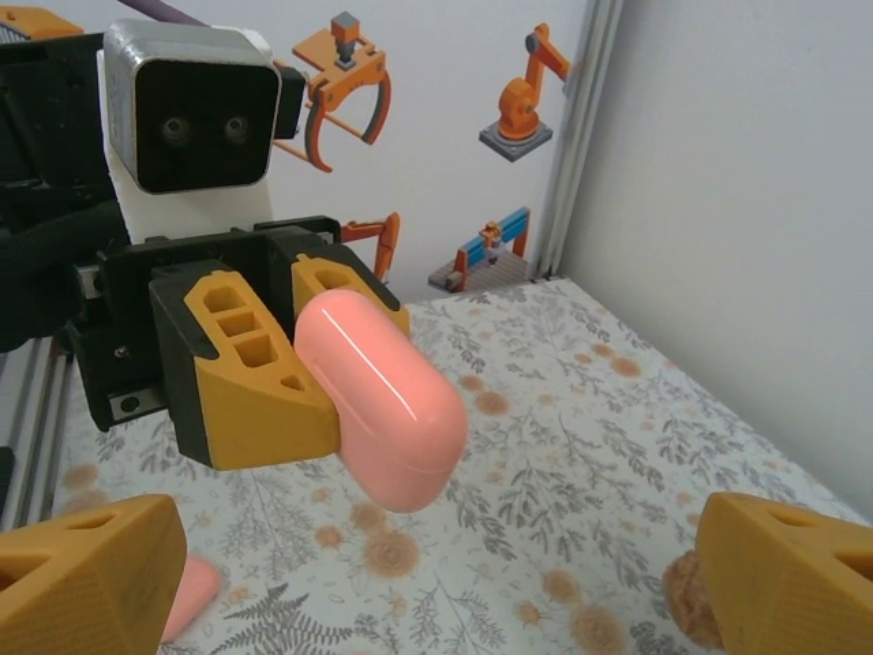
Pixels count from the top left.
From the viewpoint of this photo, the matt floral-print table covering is 56.9 cm away.
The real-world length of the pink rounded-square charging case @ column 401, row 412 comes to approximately 5.8 cm.
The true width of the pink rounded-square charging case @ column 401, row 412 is 2.8 cm.
